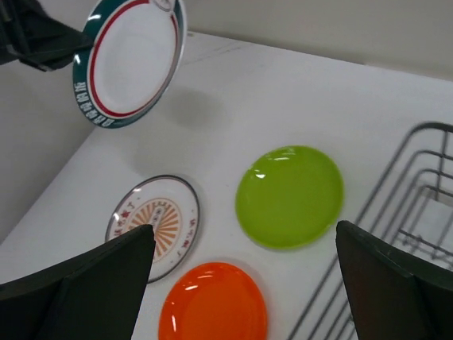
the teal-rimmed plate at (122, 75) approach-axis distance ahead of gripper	296mm
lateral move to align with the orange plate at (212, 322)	left by 49mm
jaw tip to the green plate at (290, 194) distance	290mm
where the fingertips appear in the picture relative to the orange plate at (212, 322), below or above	above
